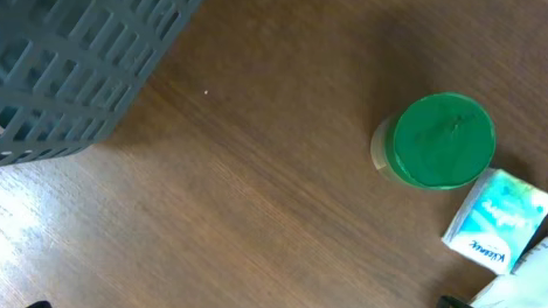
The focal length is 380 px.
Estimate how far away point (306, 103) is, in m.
0.35
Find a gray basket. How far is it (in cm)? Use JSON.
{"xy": [16, 56], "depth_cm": 18.5}
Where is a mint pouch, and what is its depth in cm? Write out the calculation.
Position in the image: (505, 209)
Endpoints: (473, 260), (522, 181)
Apparent size = √((522 - 473)² + (260 - 181)²) = 93 px
True size ≈ 7.4 cm
Depth = focal length · true size / apparent size = 380 · 7.4 / 93 = 30.2 cm
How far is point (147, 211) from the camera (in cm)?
37.4
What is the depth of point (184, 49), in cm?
36.3
